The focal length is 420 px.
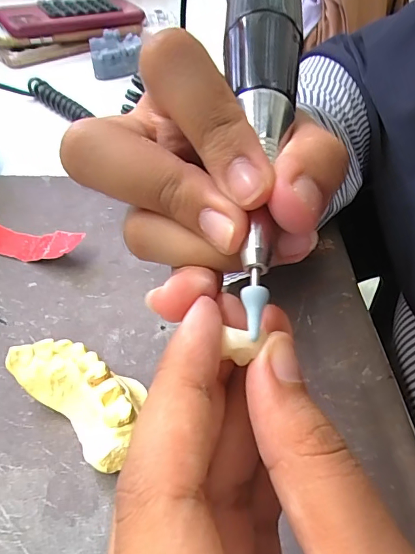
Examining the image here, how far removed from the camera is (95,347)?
211mm

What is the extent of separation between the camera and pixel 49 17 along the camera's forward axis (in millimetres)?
436

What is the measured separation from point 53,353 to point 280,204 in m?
0.132

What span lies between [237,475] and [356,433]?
0.113 m

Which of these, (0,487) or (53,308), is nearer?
(0,487)

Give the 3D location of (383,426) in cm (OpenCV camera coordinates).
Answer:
(8.0, 6.8, 19.2)

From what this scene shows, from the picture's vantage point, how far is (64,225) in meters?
0.270

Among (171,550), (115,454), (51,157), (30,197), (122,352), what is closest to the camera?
(171,550)

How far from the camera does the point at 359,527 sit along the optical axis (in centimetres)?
7.4

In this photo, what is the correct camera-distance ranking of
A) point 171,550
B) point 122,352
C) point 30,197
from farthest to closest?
point 30,197 > point 122,352 > point 171,550

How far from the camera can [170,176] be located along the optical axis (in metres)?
0.105

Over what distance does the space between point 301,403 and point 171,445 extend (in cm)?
3.1

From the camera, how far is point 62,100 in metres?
0.359

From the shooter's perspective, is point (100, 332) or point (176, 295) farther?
point (100, 332)

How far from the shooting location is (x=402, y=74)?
242mm

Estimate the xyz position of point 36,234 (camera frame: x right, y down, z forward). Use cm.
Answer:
(-10.7, -2.6, 26.3)

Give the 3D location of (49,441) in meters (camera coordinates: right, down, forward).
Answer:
(-0.067, 0.070, 0.178)

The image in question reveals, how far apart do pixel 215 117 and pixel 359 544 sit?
91mm

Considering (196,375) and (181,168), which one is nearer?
(196,375)

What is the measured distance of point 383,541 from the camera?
0.073 metres

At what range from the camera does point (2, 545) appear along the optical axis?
0.152 metres

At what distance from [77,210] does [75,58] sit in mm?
263

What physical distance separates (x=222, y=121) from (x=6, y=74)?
1.439ft
